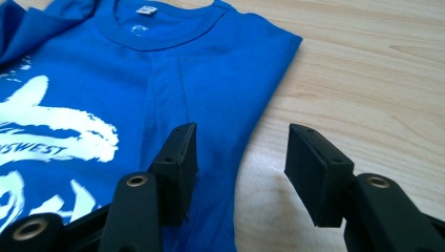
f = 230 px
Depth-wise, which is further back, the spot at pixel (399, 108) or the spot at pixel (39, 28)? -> spot at pixel (39, 28)
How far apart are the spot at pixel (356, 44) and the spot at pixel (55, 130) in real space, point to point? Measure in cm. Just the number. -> 21.4
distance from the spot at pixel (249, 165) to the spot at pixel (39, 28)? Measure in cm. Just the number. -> 20.7
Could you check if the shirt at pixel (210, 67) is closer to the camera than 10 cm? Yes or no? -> no
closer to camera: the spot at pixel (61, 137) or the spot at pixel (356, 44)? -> spot at pixel (61, 137)
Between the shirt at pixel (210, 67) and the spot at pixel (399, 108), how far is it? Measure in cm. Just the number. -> 11.9
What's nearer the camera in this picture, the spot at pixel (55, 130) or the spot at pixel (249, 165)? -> spot at pixel (249, 165)
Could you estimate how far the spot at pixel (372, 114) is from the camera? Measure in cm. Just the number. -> 13.4
